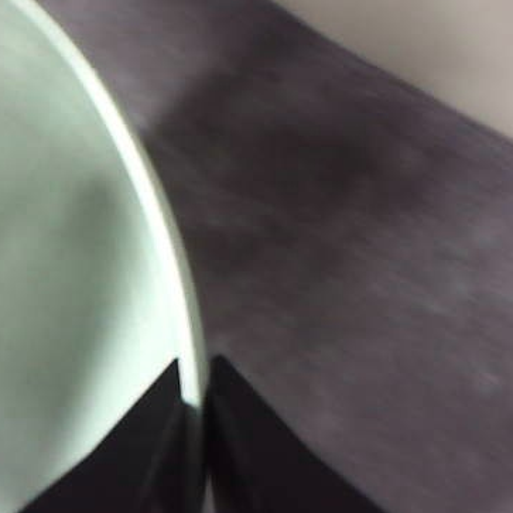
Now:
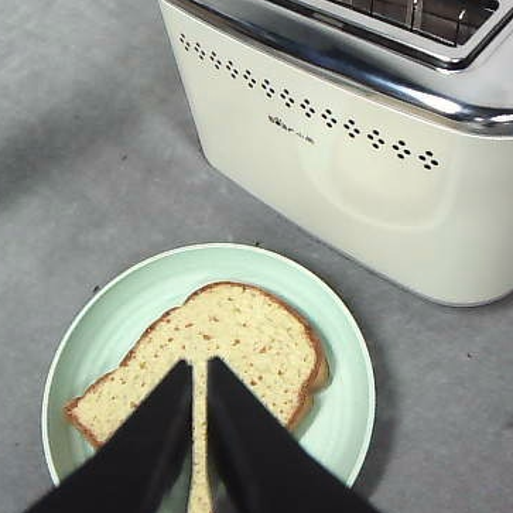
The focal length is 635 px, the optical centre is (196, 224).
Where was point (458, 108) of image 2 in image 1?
out of view
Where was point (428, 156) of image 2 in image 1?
out of view
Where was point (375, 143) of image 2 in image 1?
out of view
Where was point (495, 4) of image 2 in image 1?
out of view
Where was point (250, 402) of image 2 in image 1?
on the gripper
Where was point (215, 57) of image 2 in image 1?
out of view
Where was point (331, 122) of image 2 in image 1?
out of view
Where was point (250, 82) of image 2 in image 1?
out of view
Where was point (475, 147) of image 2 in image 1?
out of view
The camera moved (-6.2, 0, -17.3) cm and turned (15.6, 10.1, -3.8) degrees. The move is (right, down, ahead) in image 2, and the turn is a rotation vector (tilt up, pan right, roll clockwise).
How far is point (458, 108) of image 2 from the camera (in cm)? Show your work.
Match in image 1: out of view, so can't triangulate
Depth by eye ≈ 26.5 cm
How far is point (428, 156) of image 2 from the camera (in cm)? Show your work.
Match in image 1: out of view, so can't triangulate
Depth by eye ≈ 29.1 cm
